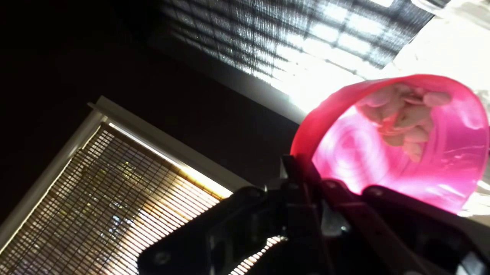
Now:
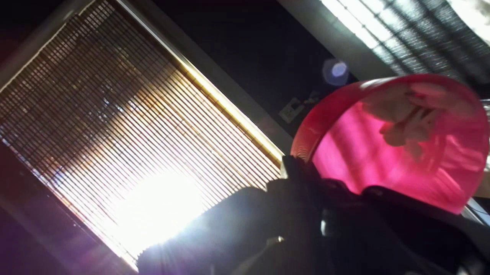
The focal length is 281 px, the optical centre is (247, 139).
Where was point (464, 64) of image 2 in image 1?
hidden
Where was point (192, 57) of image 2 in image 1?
[190, 161]
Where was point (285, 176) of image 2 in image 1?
on the gripper
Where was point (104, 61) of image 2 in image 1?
[109, 184]
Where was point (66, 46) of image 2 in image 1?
[72, 179]
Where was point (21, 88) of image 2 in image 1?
[32, 229]
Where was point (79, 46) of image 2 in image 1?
[85, 176]
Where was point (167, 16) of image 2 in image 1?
[161, 131]
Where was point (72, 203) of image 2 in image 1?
out of view
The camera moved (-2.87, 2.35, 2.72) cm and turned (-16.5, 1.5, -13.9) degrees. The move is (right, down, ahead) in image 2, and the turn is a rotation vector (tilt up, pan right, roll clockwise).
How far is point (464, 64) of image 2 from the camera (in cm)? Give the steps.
Same point in image 1: hidden, so can't triangulate
Estimated depth ~ 45.1 cm
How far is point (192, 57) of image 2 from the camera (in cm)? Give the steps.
Same point in image 1: (190, 161)
Lens distortion: small
Without the rotation = (190, 161) rotated by (16.5, -1.5, 13.9) degrees = (187, 64)
Shift in y = 64 - 57 = 7 px, too small to triangulate
Estimated depth ~ 124.5 cm
